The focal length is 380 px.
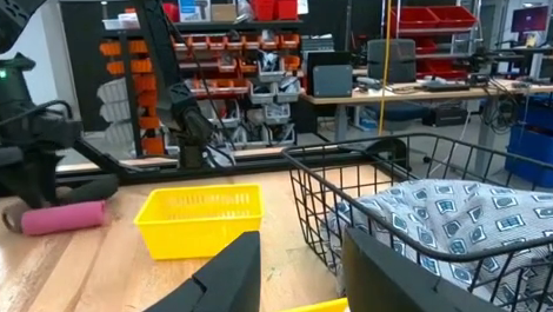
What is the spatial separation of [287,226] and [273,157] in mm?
307

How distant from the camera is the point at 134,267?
0.437 metres

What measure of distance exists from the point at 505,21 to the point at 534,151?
2221 millimetres

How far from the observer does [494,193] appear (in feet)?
1.173

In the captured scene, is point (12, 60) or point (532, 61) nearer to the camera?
point (12, 60)

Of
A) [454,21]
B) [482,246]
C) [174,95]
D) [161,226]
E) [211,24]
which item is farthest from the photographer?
[454,21]

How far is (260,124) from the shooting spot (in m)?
2.301

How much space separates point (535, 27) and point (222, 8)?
3.594m

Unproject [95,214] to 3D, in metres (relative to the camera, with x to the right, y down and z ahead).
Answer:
(-0.266, 0.086, 0.545)

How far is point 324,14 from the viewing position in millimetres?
3989

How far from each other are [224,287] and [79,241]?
514mm

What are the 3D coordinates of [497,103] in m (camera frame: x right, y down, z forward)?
(1.584, -0.377, 2.812)

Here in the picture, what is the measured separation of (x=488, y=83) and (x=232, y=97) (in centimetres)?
175.7

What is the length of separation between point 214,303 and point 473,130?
12.107 ft

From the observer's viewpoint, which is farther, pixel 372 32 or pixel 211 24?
pixel 372 32

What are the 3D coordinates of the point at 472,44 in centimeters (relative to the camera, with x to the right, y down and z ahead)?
(202.2, -115.1, 407.3)

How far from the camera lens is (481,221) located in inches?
13.56

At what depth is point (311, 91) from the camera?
7.216ft

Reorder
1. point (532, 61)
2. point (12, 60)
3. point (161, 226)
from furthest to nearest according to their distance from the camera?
point (532, 61) → point (12, 60) → point (161, 226)

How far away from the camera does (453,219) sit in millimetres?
375

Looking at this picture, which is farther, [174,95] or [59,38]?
[59,38]

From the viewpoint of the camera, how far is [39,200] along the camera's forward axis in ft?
1.754

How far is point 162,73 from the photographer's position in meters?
0.668
